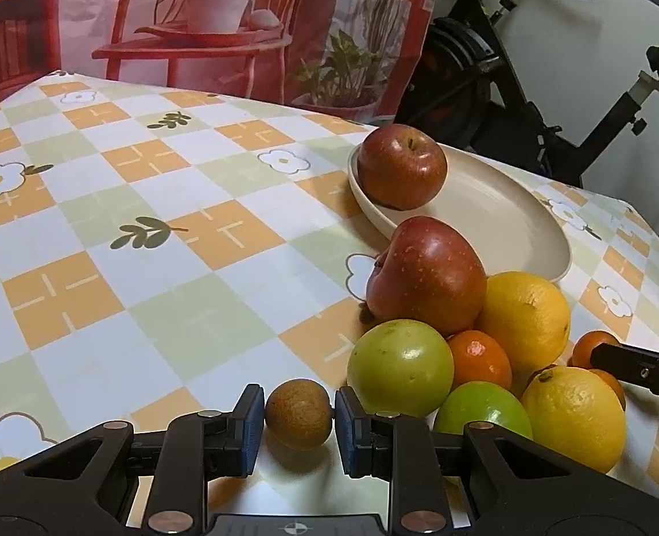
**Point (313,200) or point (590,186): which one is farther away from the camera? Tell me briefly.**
Point (590,186).

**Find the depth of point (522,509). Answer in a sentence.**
It's roughly 5.8 centimetres from the lens.

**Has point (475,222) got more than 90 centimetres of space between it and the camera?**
no

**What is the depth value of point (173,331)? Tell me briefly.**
20.0 centimetres.

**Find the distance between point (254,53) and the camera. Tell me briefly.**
85.6 centimetres from the camera.

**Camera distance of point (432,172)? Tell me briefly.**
About 29.7 centimetres.

